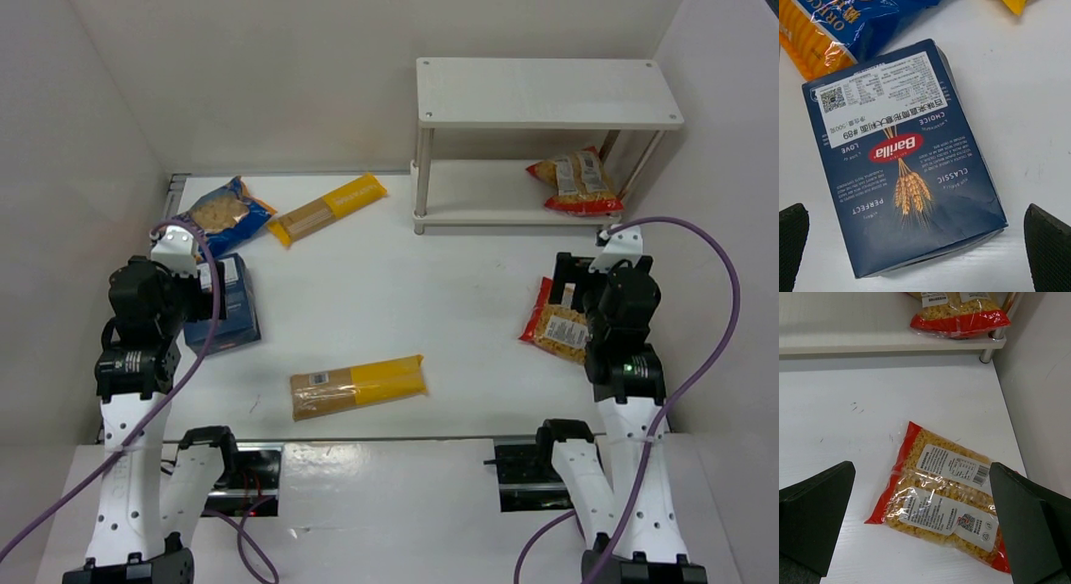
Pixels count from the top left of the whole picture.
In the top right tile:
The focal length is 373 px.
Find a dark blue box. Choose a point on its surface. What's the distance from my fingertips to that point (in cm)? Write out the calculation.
Where the fingertips would meet: pixel (913, 209), depth ≈ 14.9 cm
Dark blue box: pixel (905, 160), depth ≈ 33.0 cm
Forward = object depth − fingertip depth = 33.0 − 14.9 = 18.1 cm
Right of the fingertips ≈ -1.5 cm
Down from the fingertips ≈ -2.4 cm
Straight-line distance = √(forward² + right² + down²) = √(18.1² + (-1.5)² + (-2.4)²) = 18.3 cm
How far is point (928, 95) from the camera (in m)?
0.345
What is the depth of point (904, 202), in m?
0.321
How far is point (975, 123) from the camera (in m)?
0.410
